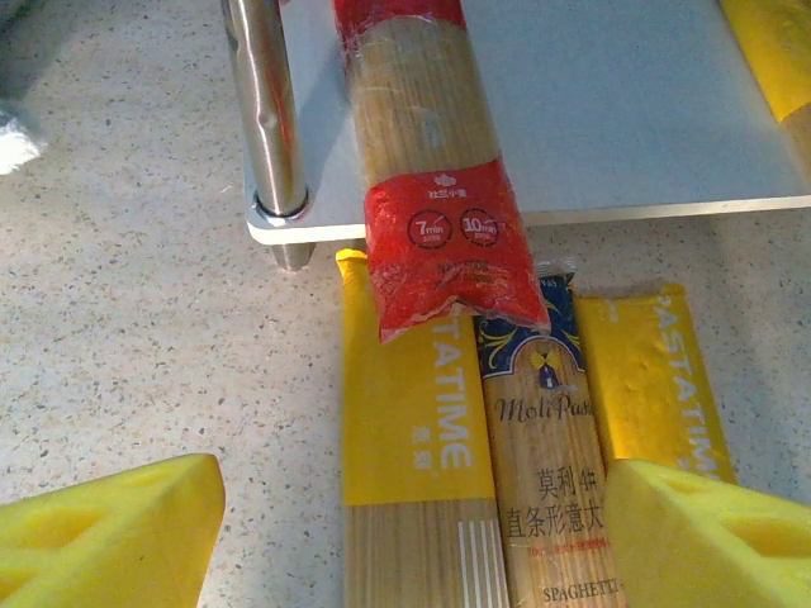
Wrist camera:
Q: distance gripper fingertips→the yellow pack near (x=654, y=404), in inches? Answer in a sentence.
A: That's about 9.5 inches.
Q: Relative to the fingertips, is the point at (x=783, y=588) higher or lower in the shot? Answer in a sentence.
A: The point at (x=783, y=588) is lower in the shot.
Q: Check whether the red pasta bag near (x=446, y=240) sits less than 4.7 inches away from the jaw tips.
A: No.
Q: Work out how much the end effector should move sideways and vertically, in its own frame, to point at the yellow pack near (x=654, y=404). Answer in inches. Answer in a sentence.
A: Go 5.5 inches to the right and 4.3 inches down.
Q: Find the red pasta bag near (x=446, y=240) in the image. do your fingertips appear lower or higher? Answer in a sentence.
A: The fingertips are lower in the image.
